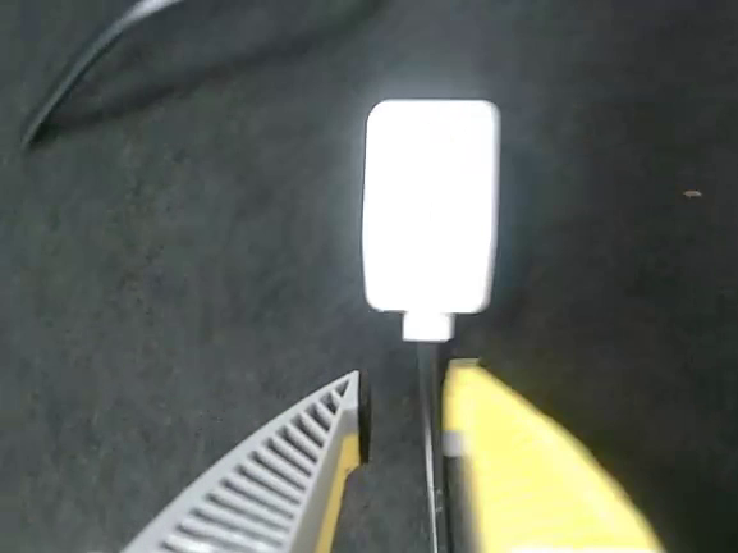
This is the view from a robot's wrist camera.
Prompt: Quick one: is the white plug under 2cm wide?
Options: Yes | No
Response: No

